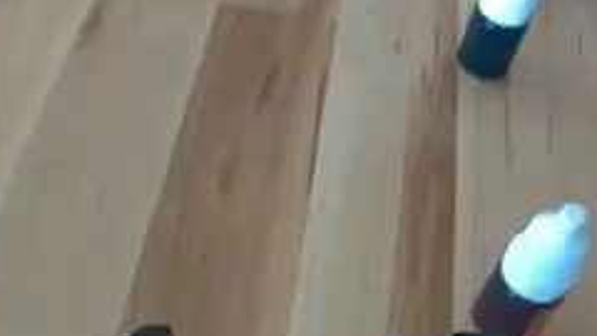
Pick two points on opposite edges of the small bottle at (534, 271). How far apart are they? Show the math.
Physical size ≈ 1.8 cm
Opposite edges: (505, 250), (565, 293)
Size in the image = √((565 − 505)² + (293 − 250)²) = 74 px
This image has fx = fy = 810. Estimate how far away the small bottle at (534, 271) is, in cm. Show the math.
Depth = focal length × physical size / size in the image = 810 × 1.8 / 74 = 19.7 cm
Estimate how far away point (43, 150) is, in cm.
24.6
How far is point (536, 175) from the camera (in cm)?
25.8
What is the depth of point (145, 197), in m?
0.239
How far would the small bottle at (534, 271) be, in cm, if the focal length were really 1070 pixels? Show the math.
Depth = focal length × physical size / size in the image = 1070 × 1.8 / 74 = 26.0 cm
